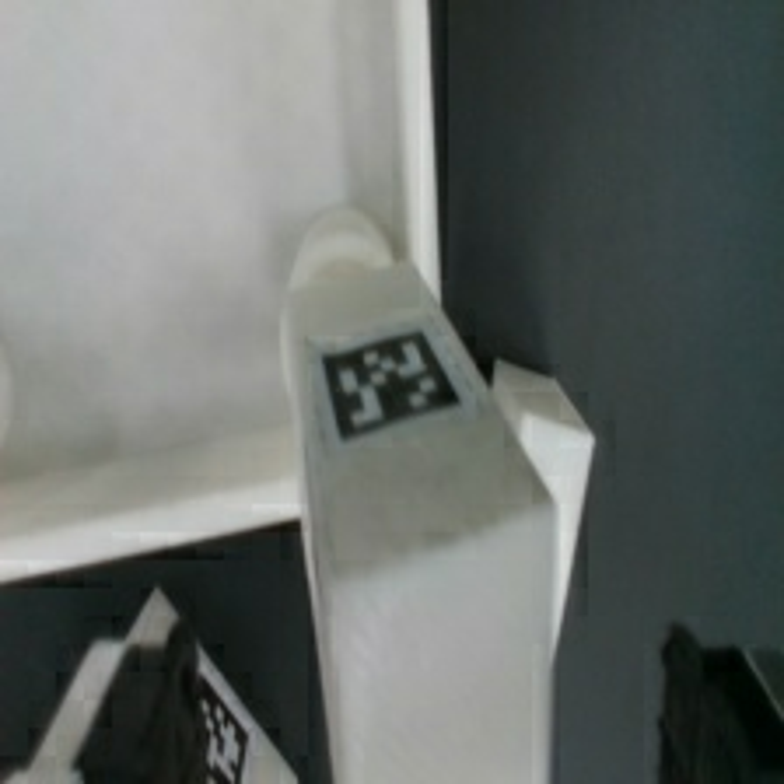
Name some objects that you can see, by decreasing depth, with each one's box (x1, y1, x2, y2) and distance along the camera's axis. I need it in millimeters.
1. white plastic part: [396, 0, 441, 298], 157 mm
2. white tray: [0, 0, 438, 581], 156 mm
3. white plastic part: [494, 360, 595, 651], 149 mm
4. white plastic part: [0, 427, 301, 581], 146 mm
5. white plastic part: [287, 266, 556, 784], 70 mm

